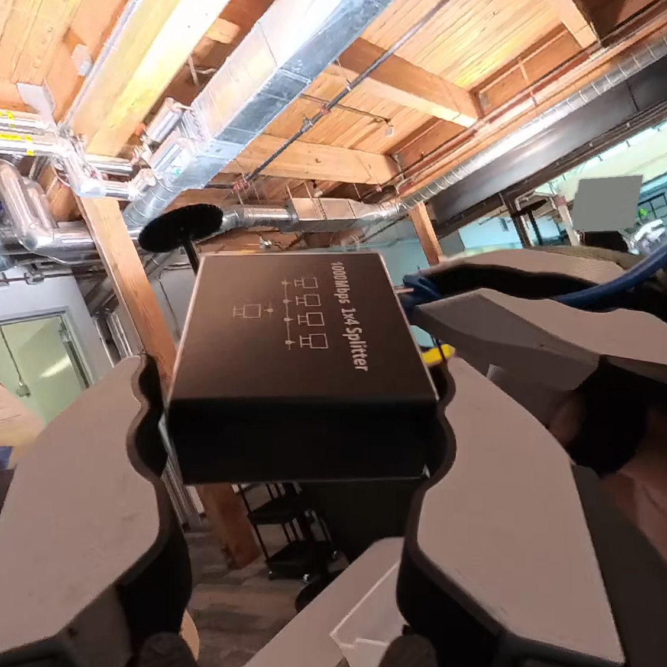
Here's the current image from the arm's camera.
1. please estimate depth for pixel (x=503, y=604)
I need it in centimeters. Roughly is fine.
6
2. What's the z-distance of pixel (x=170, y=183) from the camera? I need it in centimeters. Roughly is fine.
334
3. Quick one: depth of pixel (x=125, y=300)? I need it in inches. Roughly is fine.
125
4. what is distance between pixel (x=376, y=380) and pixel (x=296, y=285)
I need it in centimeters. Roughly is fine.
5
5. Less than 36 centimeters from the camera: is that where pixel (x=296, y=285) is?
Yes.
